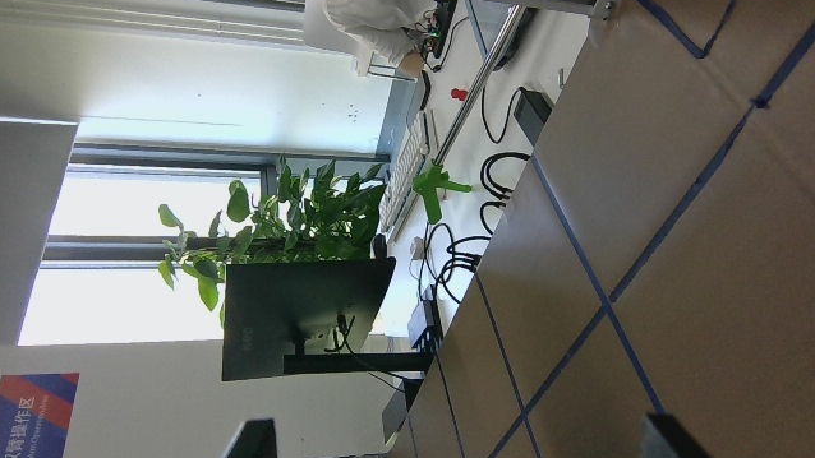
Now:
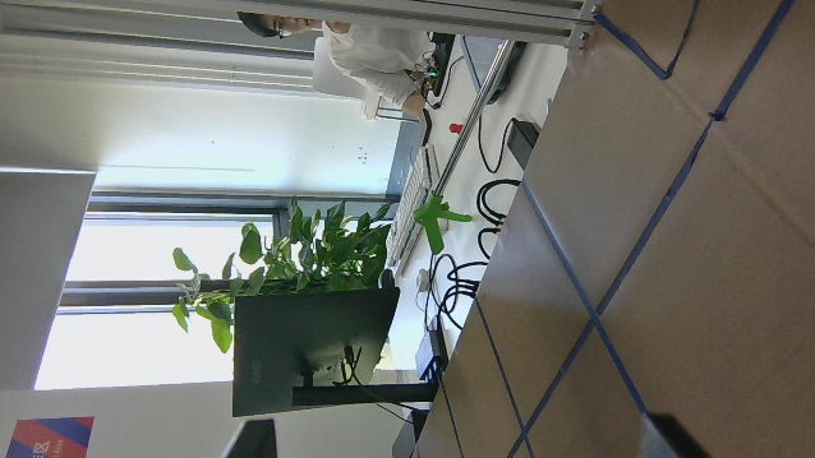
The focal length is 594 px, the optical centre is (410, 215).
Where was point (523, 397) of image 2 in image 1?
[524, 378]
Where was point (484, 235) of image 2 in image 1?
[487, 208]
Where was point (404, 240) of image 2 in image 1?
[398, 206]
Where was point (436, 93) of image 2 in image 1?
[436, 55]
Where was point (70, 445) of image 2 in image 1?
[56, 401]
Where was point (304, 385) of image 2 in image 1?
[296, 353]
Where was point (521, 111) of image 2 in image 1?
[530, 80]
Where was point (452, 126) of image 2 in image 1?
[454, 92]
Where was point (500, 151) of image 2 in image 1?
[504, 120]
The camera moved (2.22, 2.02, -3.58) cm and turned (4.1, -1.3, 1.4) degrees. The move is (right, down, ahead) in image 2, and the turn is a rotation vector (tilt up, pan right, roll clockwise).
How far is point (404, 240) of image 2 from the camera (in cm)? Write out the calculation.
Same point in image 1: (398, 206)
Lens distortion: small
Corrected for the turn = (398, 206) rotated by (-4.1, 1.3, -1.4) degrees = (412, 249)
Disparity in y = 249 - 240 = 9 px, too small to triangulate
Depth by eye ≈ 156.1 cm
